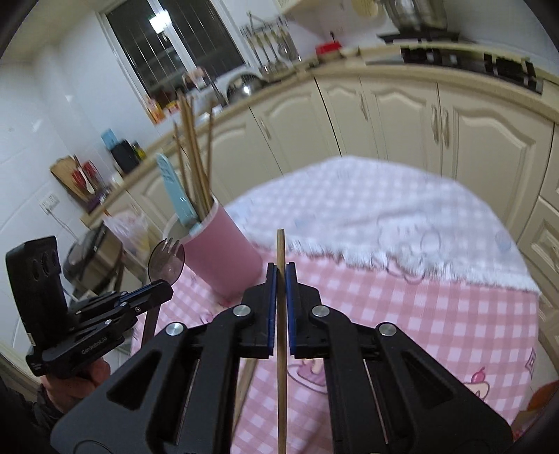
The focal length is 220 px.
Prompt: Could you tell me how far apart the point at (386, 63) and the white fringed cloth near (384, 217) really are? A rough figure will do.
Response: 31 inches

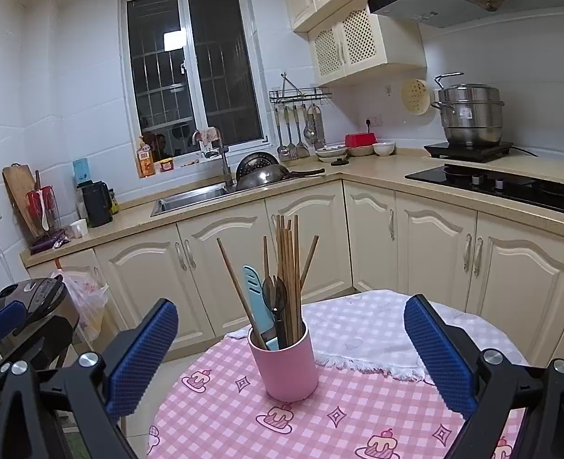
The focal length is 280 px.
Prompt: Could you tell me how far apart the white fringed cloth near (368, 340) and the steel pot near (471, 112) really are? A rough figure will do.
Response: 36 inches

